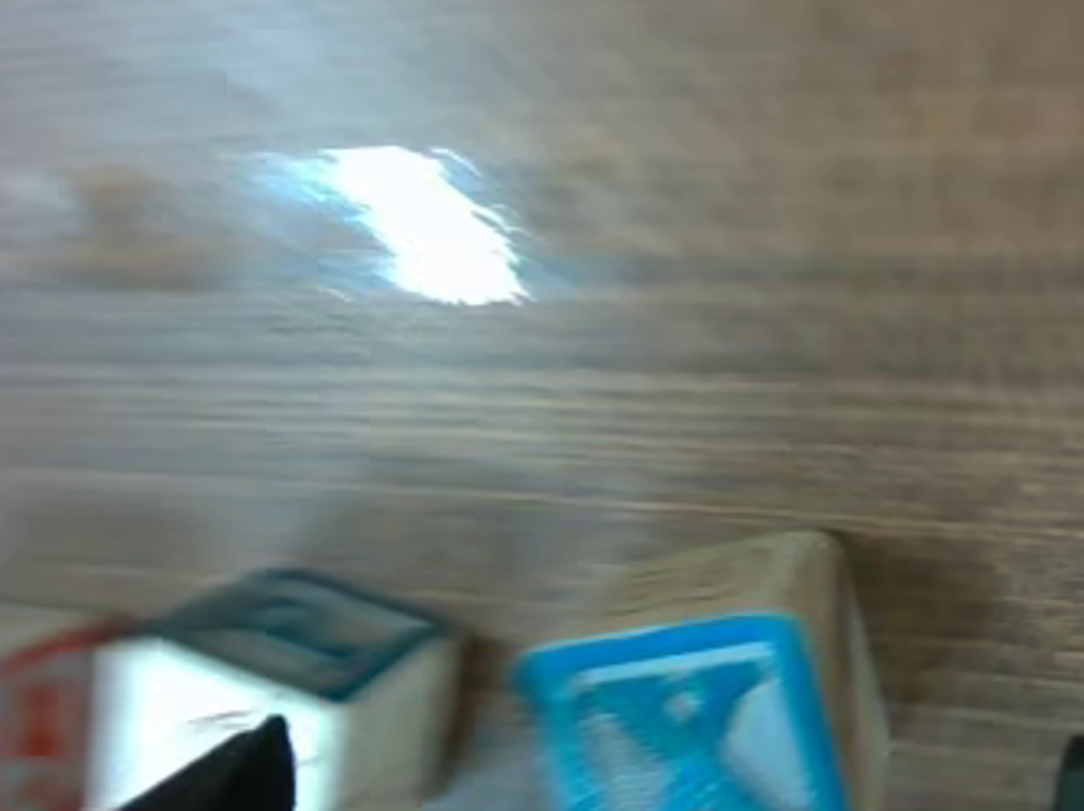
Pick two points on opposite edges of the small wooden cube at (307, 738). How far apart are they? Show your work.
True span: about 4.2 cm
Endpoints: (137, 630), (414, 806)
Span in pixels = sqrt((414 - 137)^2 + (806 - 630)^2) = 328 px
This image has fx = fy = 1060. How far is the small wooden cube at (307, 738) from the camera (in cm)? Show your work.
Distance = focal length * true span / span in pixels = 1060 * 4.2 / 328 = 13.6 cm
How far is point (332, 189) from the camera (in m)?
0.143
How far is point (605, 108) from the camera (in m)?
0.130
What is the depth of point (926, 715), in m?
0.129
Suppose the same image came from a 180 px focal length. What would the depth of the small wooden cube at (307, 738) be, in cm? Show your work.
Distance = focal length * true span / span in pixels = 180 * 4.2 / 328 = 2.3 cm
